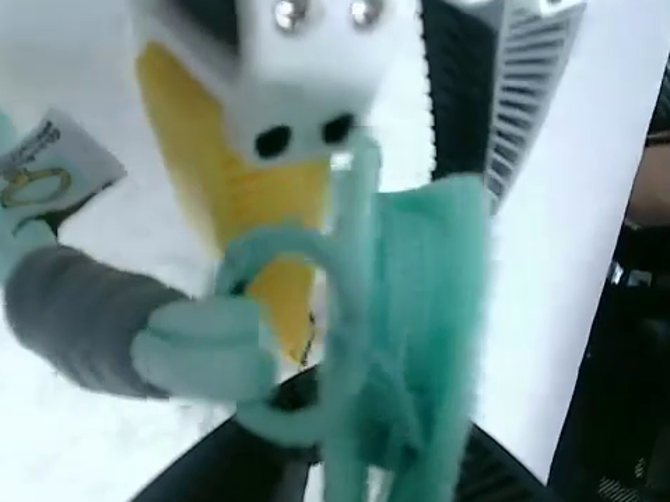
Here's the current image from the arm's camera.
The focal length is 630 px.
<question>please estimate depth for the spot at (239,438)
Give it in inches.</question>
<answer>Estimated at 4 in.</answer>
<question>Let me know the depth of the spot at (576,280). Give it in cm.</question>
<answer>Roughly 60 cm.</answer>
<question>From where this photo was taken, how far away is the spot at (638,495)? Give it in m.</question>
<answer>Around 0.56 m.</answer>
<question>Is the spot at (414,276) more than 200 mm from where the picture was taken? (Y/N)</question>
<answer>N</answer>
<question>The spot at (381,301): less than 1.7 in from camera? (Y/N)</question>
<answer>N</answer>
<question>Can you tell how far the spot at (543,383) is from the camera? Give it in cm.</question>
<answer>It's roughly 58 cm from the lens.</answer>
